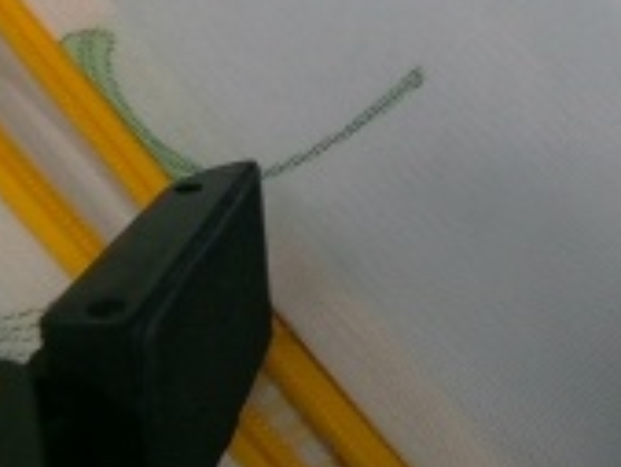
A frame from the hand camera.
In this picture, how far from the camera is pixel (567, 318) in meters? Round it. Somewhere near 0.11 meters.
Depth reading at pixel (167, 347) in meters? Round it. About 0.07 meters from the camera.
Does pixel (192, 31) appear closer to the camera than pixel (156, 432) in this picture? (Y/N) N
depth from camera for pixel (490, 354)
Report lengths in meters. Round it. Around 0.11 meters.
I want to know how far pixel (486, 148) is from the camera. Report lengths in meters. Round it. Looks like 0.12 meters.
